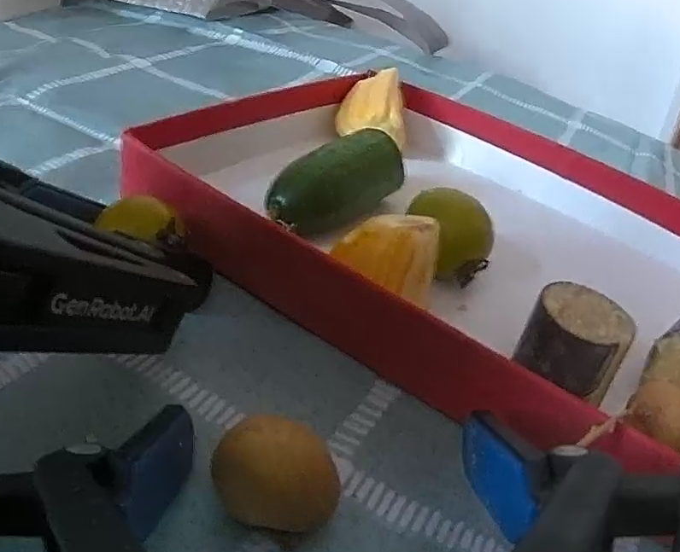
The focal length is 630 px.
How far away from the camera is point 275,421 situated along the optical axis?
0.146m

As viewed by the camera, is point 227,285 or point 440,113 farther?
point 440,113

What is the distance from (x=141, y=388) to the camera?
0.180 m

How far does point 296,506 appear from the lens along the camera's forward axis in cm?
14.1

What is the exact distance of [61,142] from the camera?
0.294m

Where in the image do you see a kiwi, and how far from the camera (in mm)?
(274,483), 140 mm

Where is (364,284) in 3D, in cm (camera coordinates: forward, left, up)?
(18.7, -0.7, -0.2)

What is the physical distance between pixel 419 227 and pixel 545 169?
0.164 meters

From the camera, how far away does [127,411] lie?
0.172 meters

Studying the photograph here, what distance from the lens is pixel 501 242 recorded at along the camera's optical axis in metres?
0.290

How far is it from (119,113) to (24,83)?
8.0 centimetres

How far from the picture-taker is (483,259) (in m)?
0.243

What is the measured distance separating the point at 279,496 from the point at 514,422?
73mm

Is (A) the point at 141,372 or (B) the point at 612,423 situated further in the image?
(A) the point at 141,372

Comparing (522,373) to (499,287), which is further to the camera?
(499,287)

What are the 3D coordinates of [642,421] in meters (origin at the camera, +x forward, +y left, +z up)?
(0.182, -0.096, -0.046)

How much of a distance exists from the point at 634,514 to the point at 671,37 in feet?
2.289

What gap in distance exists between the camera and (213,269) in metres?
0.223
